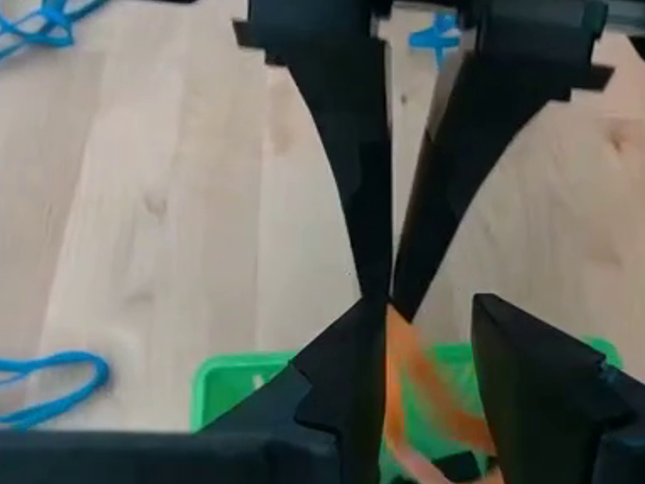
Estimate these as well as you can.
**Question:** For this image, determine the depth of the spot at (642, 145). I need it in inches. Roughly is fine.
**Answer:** 12 inches

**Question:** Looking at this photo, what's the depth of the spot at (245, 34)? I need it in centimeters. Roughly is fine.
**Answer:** 10 centimeters

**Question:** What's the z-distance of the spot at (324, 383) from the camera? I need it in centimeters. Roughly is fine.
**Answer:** 7 centimeters

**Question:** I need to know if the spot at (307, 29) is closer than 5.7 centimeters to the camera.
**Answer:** nope

